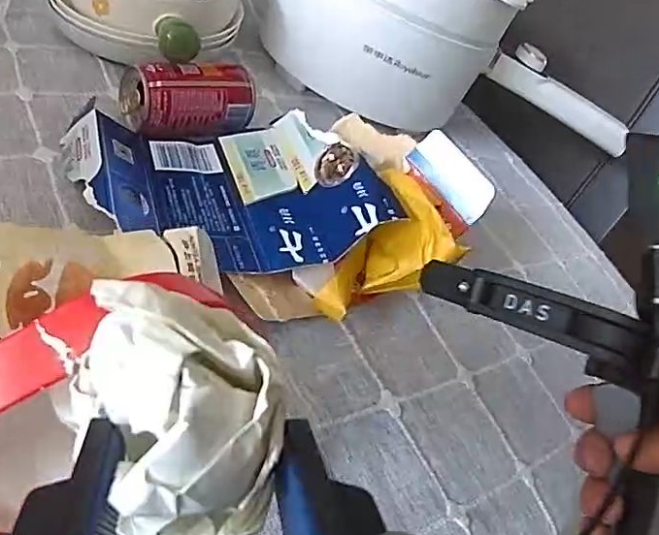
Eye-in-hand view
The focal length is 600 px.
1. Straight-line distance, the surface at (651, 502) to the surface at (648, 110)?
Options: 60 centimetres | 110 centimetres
60 centimetres
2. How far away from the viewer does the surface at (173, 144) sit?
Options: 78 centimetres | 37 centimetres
37 centimetres
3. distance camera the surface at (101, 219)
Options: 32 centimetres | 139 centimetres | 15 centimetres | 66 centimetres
32 centimetres
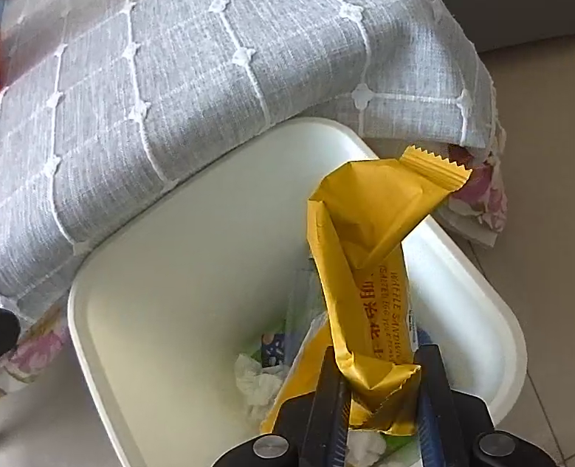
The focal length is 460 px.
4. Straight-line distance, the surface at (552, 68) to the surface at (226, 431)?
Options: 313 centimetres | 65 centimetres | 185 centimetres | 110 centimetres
65 centimetres
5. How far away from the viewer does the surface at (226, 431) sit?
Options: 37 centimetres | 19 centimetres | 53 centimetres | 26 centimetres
37 centimetres
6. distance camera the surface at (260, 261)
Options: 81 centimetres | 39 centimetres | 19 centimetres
39 centimetres
